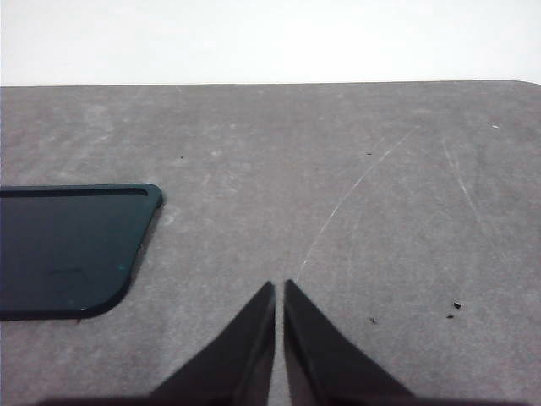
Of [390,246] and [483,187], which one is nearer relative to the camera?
[390,246]

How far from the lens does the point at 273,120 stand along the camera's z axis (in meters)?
0.551

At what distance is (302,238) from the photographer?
1.079 ft

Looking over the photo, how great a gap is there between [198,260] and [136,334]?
0.075 metres

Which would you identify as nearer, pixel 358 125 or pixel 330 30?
pixel 358 125

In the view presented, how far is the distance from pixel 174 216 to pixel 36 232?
0.375 feet

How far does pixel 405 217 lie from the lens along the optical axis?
0.353 meters

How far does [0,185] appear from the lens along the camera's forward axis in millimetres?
397

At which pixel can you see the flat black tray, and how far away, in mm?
(68, 253), 306 mm

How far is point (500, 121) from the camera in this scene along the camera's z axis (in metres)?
0.551

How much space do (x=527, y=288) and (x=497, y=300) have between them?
0.099 feet

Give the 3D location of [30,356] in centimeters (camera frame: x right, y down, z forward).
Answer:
(-15.1, 9.4, 23.3)

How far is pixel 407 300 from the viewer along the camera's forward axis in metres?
0.271

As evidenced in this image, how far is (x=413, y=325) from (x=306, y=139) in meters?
0.299

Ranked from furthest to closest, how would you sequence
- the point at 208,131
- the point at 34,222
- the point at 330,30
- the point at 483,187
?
the point at 330,30
the point at 208,131
the point at 483,187
the point at 34,222

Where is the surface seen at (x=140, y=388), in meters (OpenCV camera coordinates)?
(-0.077, 0.105, 0.216)

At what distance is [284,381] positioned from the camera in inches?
8.68

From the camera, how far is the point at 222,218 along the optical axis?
0.351m
